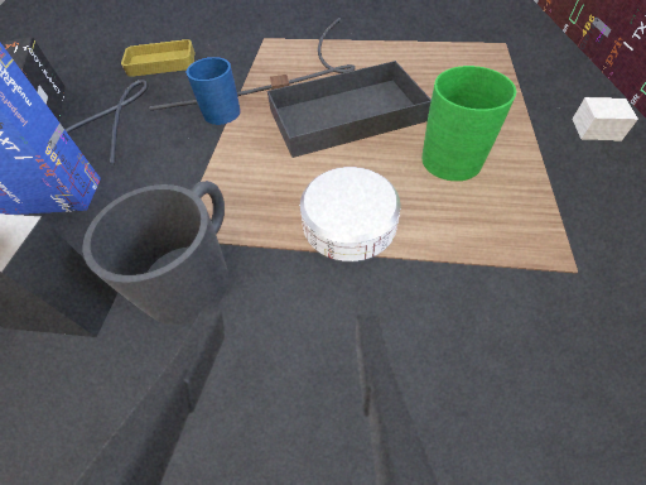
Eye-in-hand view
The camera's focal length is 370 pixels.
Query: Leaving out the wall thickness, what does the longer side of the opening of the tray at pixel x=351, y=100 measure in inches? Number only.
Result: 6.3
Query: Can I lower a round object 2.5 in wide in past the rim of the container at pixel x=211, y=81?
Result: No.
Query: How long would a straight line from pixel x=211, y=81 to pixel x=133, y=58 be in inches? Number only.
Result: 9.1
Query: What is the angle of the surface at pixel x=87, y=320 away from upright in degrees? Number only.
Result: 0
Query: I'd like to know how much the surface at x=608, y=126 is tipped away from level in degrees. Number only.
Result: 90
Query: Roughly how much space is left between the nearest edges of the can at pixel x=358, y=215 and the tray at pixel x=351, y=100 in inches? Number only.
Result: 2.5
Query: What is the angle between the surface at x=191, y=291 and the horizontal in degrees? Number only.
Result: 86
